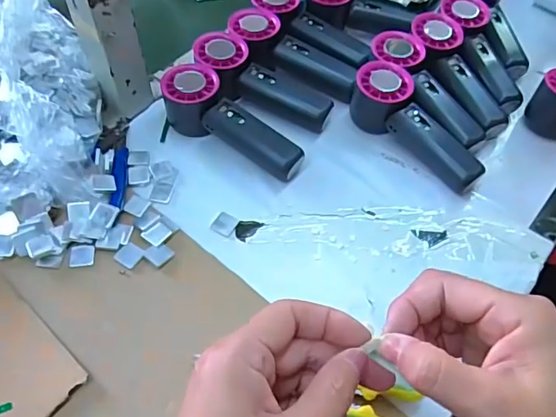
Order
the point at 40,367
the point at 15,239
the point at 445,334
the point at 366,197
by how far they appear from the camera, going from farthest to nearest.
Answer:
the point at 366,197
the point at 15,239
the point at 40,367
the point at 445,334

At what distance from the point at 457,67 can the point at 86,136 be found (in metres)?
0.397

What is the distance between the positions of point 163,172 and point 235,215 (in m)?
0.086

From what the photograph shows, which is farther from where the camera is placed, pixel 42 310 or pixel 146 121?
pixel 146 121

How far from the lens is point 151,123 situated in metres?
0.521

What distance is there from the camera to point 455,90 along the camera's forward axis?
1.717 ft

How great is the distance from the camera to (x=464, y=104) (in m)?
0.515

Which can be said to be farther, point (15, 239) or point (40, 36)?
point (40, 36)

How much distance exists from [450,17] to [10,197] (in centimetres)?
49.1

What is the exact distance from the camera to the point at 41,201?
43.1 cm

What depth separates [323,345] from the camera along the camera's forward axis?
26.8 cm

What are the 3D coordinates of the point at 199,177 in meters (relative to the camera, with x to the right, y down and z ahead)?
(-0.077, -0.030, 0.483)

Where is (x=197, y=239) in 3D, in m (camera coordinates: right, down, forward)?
(-0.072, 0.027, 0.437)

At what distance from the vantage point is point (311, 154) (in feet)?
1.645

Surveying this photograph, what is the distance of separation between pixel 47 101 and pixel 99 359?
0.767ft

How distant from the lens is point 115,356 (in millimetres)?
374

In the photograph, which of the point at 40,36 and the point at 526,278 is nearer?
the point at 526,278

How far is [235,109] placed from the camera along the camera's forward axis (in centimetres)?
47.9

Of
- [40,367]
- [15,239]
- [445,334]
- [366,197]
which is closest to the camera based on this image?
[445,334]

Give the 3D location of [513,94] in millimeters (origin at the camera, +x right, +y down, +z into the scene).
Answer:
(256, -124, 533)

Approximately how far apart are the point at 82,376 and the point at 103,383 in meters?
0.016

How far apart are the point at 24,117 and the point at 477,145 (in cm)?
43.8

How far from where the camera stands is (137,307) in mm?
399
